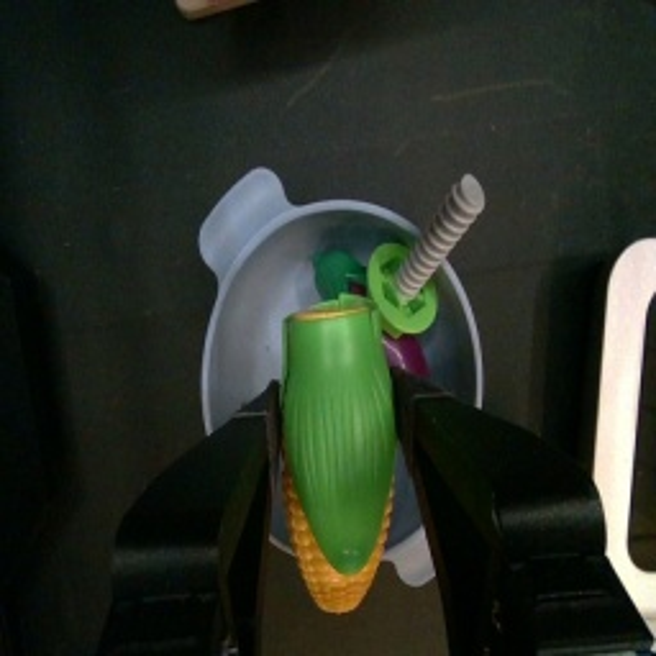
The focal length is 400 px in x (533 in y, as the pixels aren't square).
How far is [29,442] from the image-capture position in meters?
0.215

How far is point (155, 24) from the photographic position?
0.207 m

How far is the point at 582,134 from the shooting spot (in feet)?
0.698

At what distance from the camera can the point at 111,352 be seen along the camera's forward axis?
224 millimetres

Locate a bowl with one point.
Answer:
(260, 260)

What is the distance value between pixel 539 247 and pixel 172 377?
210 mm

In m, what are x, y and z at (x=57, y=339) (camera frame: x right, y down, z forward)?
(-0.153, 0.004, 0.224)

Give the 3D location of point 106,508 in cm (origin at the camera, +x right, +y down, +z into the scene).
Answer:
(-13.1, 7.8, 23.4)

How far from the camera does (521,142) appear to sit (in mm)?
214

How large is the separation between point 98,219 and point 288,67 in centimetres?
11.9

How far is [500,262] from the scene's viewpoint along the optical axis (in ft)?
0.722

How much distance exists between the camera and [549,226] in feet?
0.714

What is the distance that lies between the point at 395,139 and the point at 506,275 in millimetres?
82

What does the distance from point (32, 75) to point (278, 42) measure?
0.430ft

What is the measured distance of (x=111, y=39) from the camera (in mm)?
208
